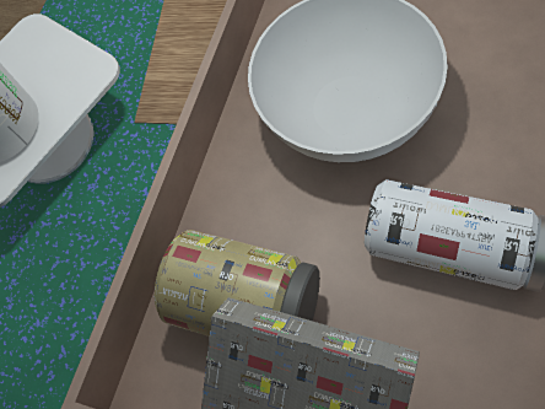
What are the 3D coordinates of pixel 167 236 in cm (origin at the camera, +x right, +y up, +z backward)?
(-10.4, -3.1, -66.5)

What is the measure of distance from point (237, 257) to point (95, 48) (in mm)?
286

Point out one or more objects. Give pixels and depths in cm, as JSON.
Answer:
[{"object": "jar", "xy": [231, 274], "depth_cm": 56.4}, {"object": "bowl", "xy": [347, 74], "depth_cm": 71.9}]

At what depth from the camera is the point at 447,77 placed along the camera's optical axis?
70.3 centimetres

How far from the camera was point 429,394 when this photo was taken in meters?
0.586

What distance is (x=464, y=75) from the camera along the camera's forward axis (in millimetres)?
700

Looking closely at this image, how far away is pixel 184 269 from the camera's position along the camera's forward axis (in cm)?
57.3

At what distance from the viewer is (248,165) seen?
27.60 inches

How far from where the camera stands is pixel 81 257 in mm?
697

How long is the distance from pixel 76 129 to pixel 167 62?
0.429 feet

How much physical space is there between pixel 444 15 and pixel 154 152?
0.351 metres

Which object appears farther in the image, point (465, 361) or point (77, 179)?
point (77, 179)

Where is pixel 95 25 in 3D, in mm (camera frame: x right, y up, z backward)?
(-221, 223, -821)

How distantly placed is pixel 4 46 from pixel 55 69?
0.254 feet

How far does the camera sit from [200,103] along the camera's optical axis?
671mm

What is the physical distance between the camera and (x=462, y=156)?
0.666 metres
